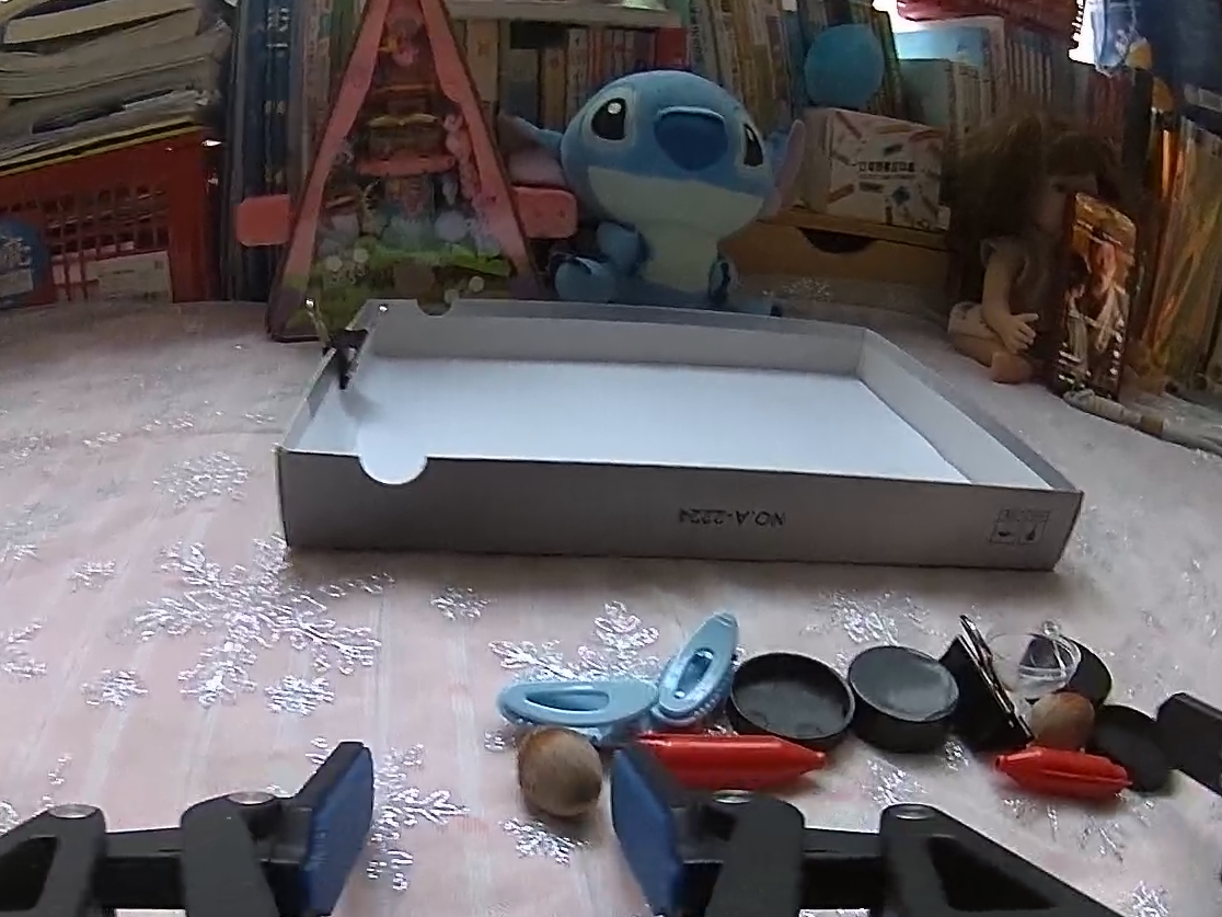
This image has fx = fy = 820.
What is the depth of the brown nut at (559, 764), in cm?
18.1
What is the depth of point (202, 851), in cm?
8.6
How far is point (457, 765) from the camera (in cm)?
18.7
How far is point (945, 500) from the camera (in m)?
0.258
